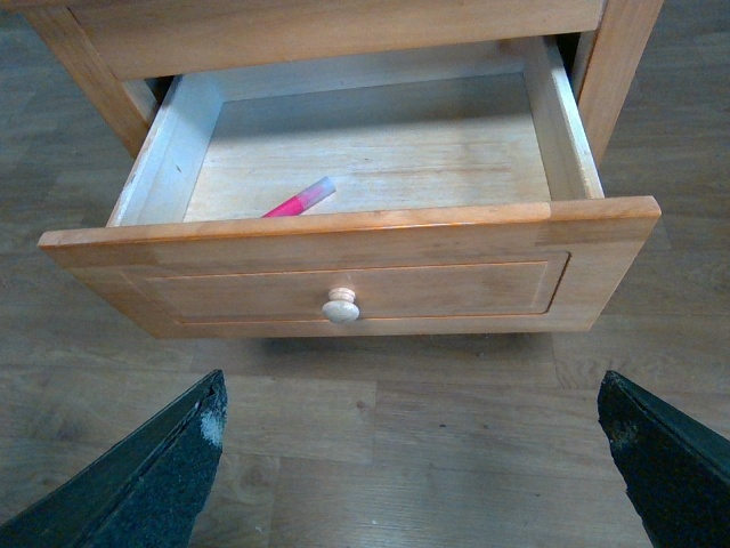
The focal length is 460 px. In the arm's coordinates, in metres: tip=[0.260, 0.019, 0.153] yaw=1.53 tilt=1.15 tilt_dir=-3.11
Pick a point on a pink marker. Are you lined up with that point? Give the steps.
Pink marker: at (299, 200)
Where the gripper would land if lowered straight down: below the picture
Error right in the picture ≈ -0.098 m
Error up in the picture ≈ 0.250 m
Picture right, in the arm's axes = (cos(yaw), sin(yaw)) = (cos(1.53), sin(1.53)) = (0.041, 0.999)
Picture up, in the arm's axes = (-sin(yaw), cos(yaw)) = (-0.999, 0.041)
Move = error right * picture right + error up * picture up = -0.098 * (0.041, 0.999) + 0.250 * (-0.999, 0.041) = (-0.254, -0.088) m
Target = tip + move = (0.260, 0.019) + (-0.254, -0.088) = (0.006, -0.069) m
Length of the move = sqrt((-0.254)^2 + (-0.088)^2) = 0.269 m
Lined up (within 0.02 m)? 0.269 >= 0.02, so no
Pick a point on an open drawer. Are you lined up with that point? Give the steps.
Open drawer: at (456, 287)
Where the gripper would land if lowered straight down: below the picture
Error right in the picture ≈ 0.027 m
Error up in the picture ≈ 0.129 m
Picture right, in the arm's axes = (cos(yaw), sin(yaw)) = (cos(1.53), sin(1.53)) = (0.041, 0.999)
Picture up, in the arm's axes = (-sin(yaw), cos(yaw)) = (-0.999, 0.041)
Move = error right * picture right + error up * picture up = 0.027 * (0.041, 0.999) + 0.129 * (-0.999, 0.041) = (-0.128, 0.032) m
Target = tip + move = (0.260, 0.019) + (-0.128, 0.032) = (0.132, 0.051) m
Length of the move = sqrt((-0.128)^2 + 0.032^2) = 0.132 m
Lined up (within 0.02 m)? 0.132 >= 0.02, so no
